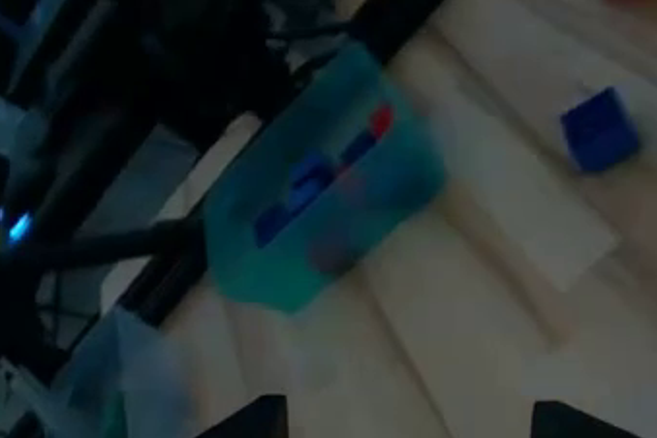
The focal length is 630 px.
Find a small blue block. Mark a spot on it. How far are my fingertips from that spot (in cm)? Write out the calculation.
Where the fingertips would meet: pixel (416, 420), depth: about 10.9 cm
Small blue block: pixel (603, 136), depth: about 32.9 cm
Ahead = object depth - fingertip depth = 32.9 - 10.9 = 22.0 cm
Right of the fingertips: about 12.0 cm
Down from the fingertips: about -11.1 cm
Straight-line distance = sqrt(ahead^2 + right^2 + down^2) = sqrt(22.0^2 + 12.0^2 + (-11.1)^2) = 27.4 cm
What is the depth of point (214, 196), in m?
0.528
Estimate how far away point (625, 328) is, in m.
0.301
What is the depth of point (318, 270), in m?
0.462
